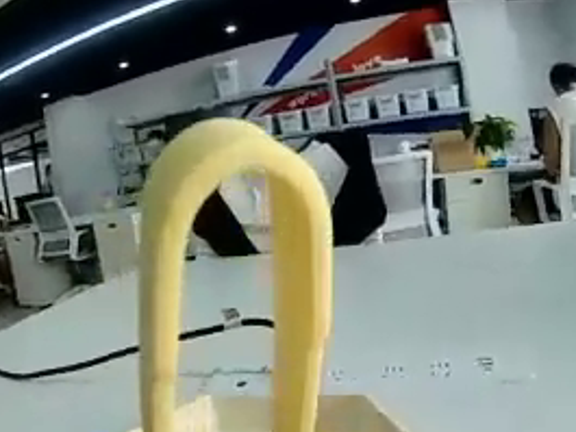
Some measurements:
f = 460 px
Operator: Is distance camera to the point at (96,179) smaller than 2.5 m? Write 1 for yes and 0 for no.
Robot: 0
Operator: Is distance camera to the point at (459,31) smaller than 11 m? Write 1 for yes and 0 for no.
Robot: 1
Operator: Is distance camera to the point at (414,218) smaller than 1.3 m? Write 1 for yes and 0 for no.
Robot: 0
